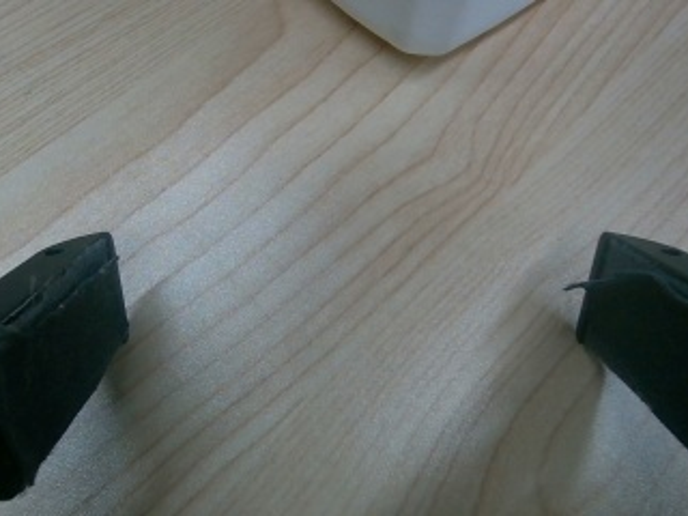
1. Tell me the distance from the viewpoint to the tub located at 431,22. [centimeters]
13.4 cm from the camera.
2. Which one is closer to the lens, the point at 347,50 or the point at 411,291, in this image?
Closer: the point at 411,291
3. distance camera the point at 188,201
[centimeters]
Looks like 11.8 cm.
